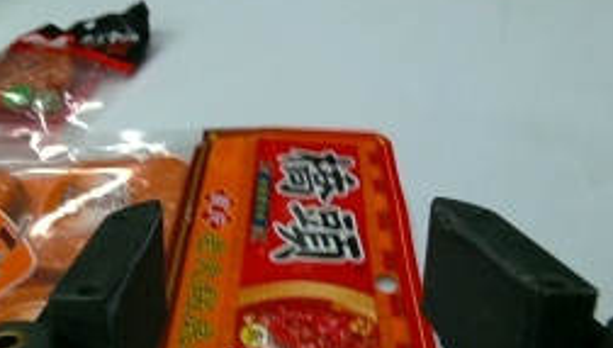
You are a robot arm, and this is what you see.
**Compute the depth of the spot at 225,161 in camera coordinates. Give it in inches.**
8.9

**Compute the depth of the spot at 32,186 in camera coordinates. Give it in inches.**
8.5

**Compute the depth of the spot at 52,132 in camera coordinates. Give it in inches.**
10.8

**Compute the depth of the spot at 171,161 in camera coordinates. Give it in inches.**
8.8

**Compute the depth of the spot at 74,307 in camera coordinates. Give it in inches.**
2.6

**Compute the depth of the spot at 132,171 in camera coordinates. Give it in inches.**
8.6

